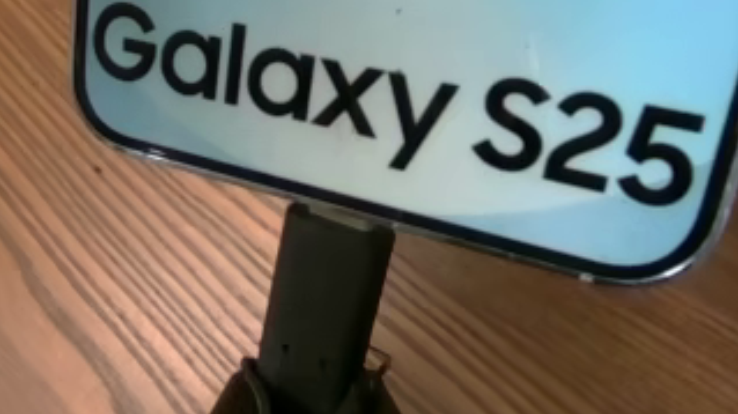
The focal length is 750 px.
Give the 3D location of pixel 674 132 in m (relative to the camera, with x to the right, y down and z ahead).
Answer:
(0.026, -0.007, 0.066)

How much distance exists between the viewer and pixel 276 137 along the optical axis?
3.09 inches

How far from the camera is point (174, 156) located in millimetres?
83

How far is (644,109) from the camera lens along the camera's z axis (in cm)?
6.6

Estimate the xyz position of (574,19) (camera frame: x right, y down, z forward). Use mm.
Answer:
(18, -17, 66)

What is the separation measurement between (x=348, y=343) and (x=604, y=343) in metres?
0.158

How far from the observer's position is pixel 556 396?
234mm

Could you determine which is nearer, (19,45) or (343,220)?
(343,220)

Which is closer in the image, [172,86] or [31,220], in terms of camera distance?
[172,86]

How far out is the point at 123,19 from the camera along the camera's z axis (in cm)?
8.0

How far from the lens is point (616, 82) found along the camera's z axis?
2.62 inches

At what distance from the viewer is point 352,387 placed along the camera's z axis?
8.7 cm

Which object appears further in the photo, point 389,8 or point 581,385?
point 581,385

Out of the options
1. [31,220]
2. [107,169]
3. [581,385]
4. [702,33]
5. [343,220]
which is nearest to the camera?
[702,33]

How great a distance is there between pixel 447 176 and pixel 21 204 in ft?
1.066

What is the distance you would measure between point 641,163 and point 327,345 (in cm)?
4.0

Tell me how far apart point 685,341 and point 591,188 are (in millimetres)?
165

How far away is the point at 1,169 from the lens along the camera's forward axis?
35.6 centimetres

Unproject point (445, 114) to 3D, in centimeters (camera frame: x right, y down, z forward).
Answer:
(0.7, -0.9, 7.2)

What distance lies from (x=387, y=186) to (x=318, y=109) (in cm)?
1.0

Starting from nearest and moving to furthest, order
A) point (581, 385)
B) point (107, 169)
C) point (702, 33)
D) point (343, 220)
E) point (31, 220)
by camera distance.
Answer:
point (702, 33) → point (343, 220) → point (581, 385) → point (107, 169) → point (31, 220)

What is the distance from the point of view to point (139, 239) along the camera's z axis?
1.025 feet

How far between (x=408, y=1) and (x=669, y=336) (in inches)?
6.96
